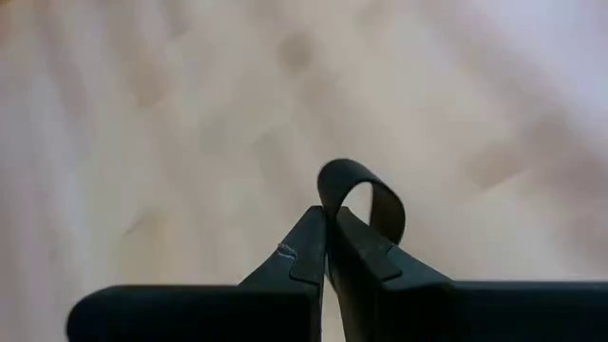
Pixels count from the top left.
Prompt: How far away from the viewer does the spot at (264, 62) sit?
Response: around 9.7 inches

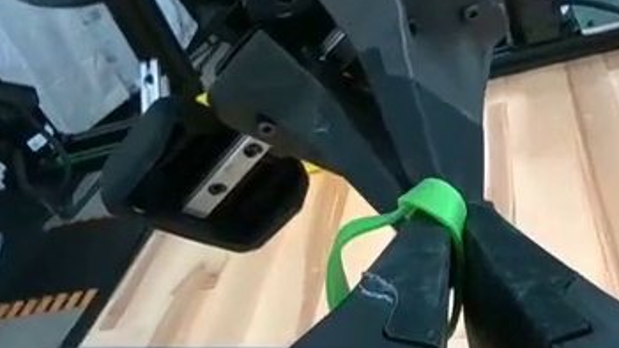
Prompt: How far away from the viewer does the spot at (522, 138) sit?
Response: around 16.8 inches

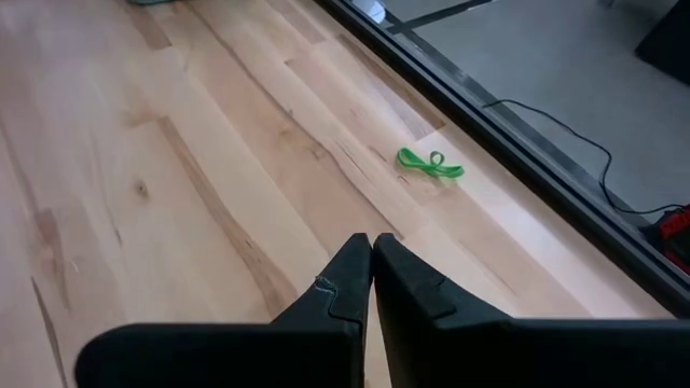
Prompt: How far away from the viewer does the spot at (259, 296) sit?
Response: around 9.5 inches

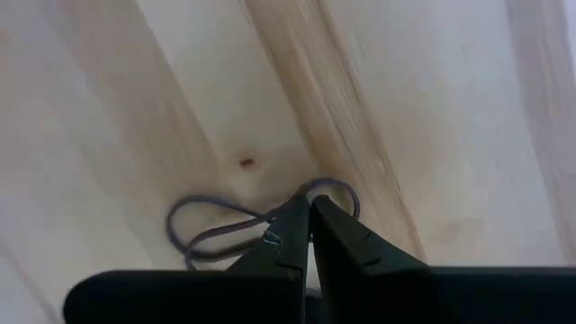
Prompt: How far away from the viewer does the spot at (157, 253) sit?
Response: around 4.8 inches

